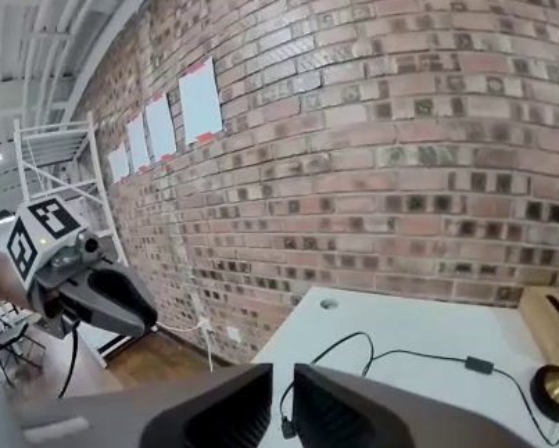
How far do you reckon the point at <437, 92> is from the point at <301, 113>? [inches] Round it. Number only.
Answer: 14
How far do you reckon the point at <106, 268> is from the point at <142, 325>? [inches] Round it. Number only.
Answer: 4
How far do you reckon the point at <115, 253> is from the point at <247, 433>? [inches] Round it. Number only.
Answer: 81
Is the gap between the camera and the point at <437, 92> smaller than 34 in?
Answer: Yes
Can you tell how far the point at <301, 113> is from the camera? [inches] Round it. Number only.
Answer: 23
The point at <156, 341> is how far from the camera? [inches] Round it. Number only.
Answer: 60
Along the viewing direction, how far away is the point at <142, 325>? [inches] Round it. Number only.
Answer: 7
Camera-to-point at <106, 268> range? [inches] Round it. Number only.
Answer: 8
